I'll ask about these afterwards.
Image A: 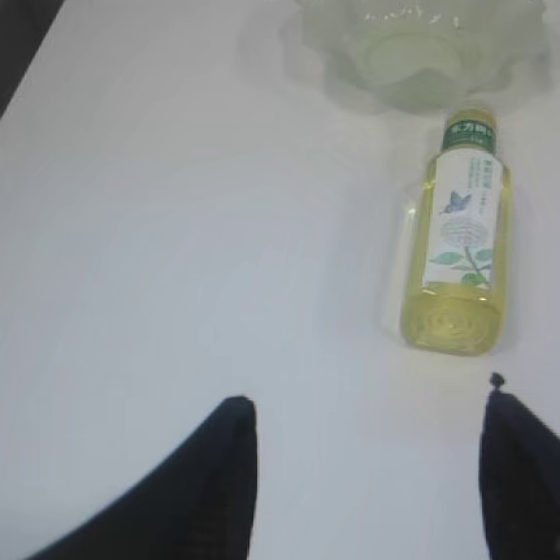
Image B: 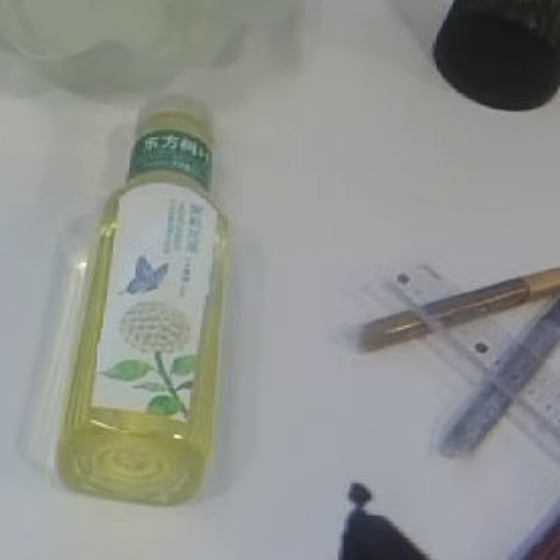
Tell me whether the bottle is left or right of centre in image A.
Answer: Right
